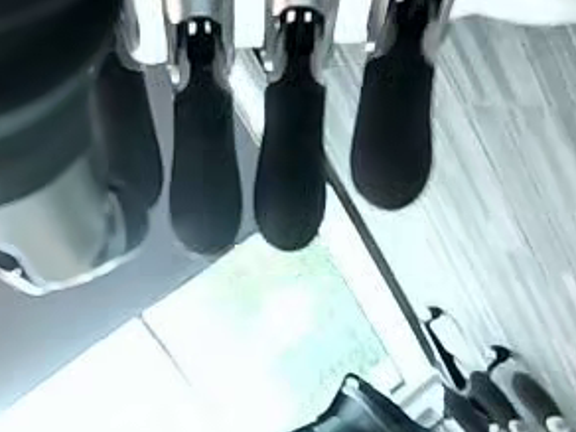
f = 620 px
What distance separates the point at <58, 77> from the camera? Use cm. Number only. 7.0
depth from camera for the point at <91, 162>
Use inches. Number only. 3.6
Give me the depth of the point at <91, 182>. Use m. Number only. 0.093
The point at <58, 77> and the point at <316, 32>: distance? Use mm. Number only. 66
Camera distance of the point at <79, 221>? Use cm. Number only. 9.8
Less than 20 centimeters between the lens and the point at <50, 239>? yes
